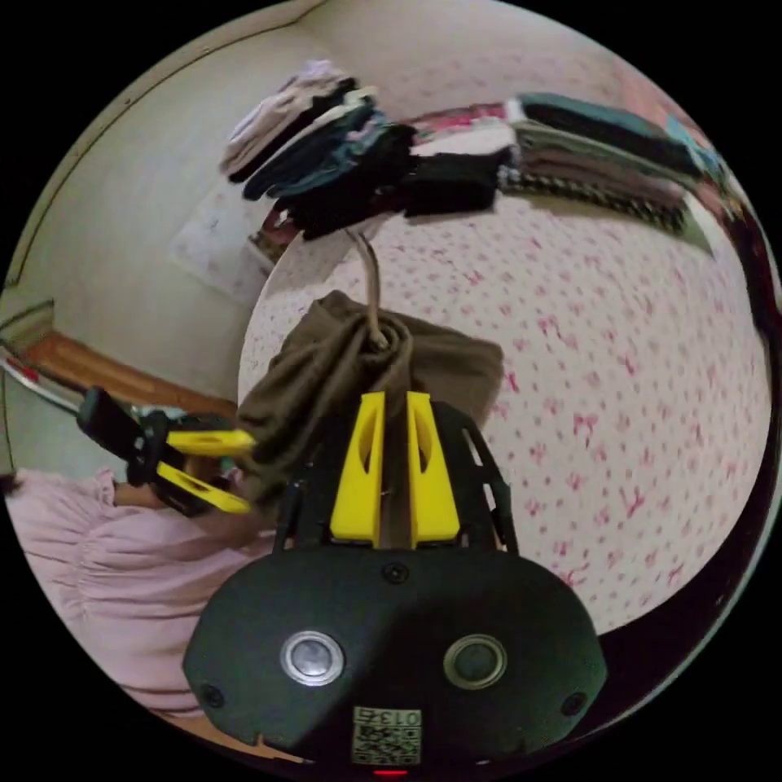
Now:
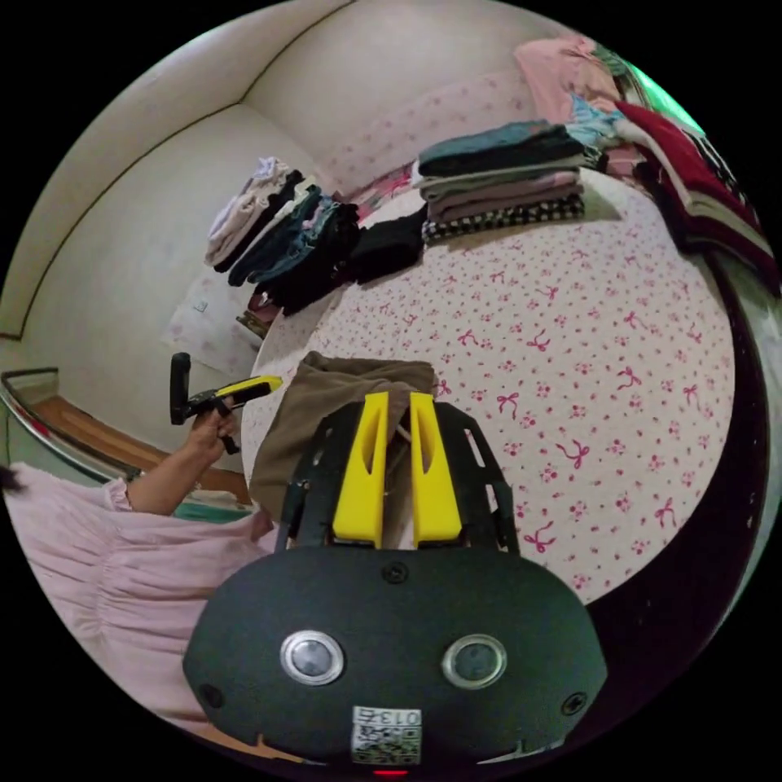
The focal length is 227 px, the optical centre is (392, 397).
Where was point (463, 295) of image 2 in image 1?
[547, 268]
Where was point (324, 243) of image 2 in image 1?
[370, 162]
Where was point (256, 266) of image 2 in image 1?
[279, 178]
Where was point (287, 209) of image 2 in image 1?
[332, 115]
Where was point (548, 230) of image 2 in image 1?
[648, 232]
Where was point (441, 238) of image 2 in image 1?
[522, 190]
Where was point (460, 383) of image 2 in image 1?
[532, 383]
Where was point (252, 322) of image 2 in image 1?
[264, 243]
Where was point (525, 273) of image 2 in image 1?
[623, 271]
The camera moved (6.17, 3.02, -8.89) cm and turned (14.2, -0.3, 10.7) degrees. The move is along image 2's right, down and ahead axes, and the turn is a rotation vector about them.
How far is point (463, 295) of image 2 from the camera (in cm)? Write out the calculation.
Match in image 1: (547, 268)
Lens distortion: too large to triangulate
Depth ~ 37.6 cm
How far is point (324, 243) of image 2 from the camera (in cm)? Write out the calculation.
Match in image 1: (370, 162)
Lens distortion: too large to triangulate
Depth ~ 56.9 cm
